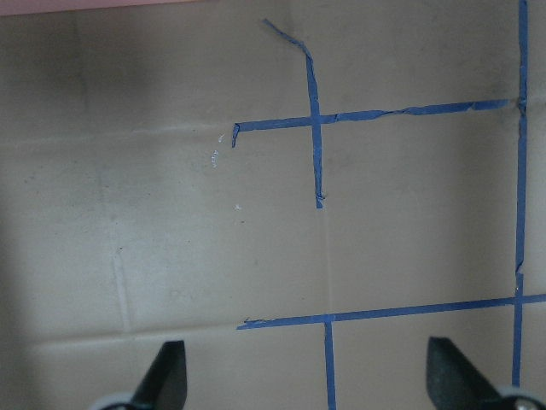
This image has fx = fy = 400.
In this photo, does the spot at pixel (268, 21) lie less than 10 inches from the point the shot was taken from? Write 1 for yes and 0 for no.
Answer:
0
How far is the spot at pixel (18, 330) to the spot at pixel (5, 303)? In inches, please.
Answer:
Around 1.4 inches, point to point.
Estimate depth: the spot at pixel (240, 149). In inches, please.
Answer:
Close to 17.9 inches.
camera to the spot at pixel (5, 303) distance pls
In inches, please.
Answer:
About 19.0 inches.
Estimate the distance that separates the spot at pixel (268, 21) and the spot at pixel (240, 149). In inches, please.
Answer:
Close to 5.6 inches.
